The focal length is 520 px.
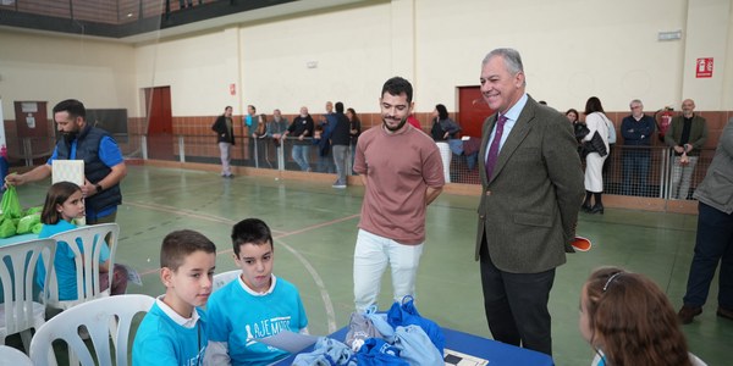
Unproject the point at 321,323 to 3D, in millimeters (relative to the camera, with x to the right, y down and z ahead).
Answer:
(-328, 1038, 3863)

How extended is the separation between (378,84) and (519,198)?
9497 mm

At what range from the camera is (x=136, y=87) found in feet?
10.8

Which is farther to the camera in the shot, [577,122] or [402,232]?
[577,122]

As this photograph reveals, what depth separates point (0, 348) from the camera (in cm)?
156

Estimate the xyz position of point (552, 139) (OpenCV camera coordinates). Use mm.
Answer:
(799, -186, 2252)

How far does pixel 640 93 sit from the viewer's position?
27.8 feet

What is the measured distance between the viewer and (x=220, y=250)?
5926 mm

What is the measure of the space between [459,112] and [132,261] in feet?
23.1

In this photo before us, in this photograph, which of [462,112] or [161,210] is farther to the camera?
[462,112]

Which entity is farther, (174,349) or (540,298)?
(540,298)

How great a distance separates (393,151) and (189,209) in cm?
630

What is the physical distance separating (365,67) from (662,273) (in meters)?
8.13

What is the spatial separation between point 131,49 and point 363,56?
886cm

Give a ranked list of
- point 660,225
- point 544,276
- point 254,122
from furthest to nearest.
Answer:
point 254,122
point 660,225
point 544,276

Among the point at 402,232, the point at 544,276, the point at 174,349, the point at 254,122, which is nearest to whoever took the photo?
the point at 174,349

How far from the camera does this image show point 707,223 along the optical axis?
3564mm

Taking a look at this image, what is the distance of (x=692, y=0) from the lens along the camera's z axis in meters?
7.76

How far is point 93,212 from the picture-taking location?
3.95 metres

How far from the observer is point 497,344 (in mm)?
1940

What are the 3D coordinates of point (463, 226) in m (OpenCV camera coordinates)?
(1.30, 0.58, 7.02)

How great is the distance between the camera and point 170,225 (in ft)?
23.9

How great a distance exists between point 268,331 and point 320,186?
8761 millimetres
